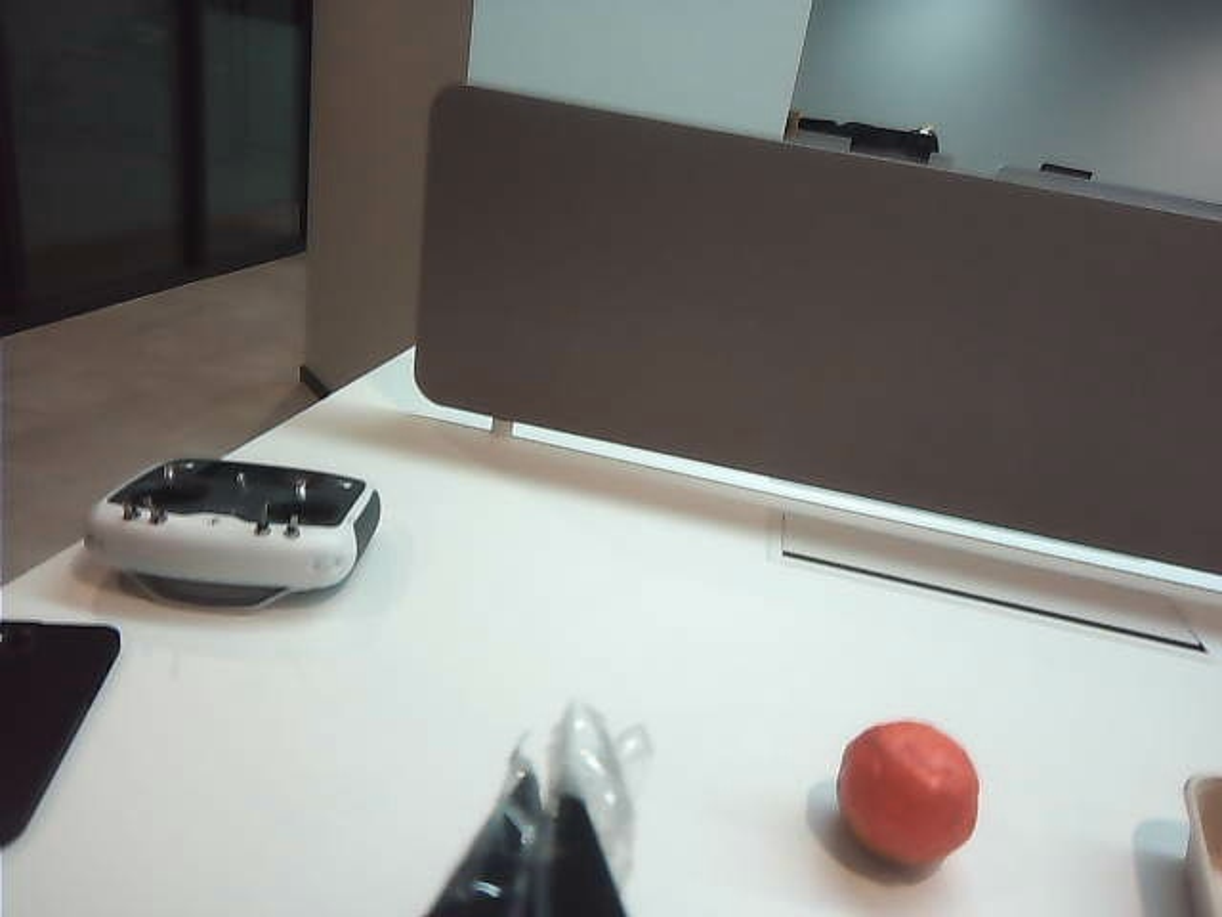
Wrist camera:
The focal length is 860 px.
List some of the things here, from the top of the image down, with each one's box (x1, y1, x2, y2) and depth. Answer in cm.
dark brown desk divider: [416, 88, 1222, 573]; 79.4 cm
black smartphone: [0, 621, 120, 846]; 50.2 cm
red ball: [838, 720, 980, 867]; 44.8 cm

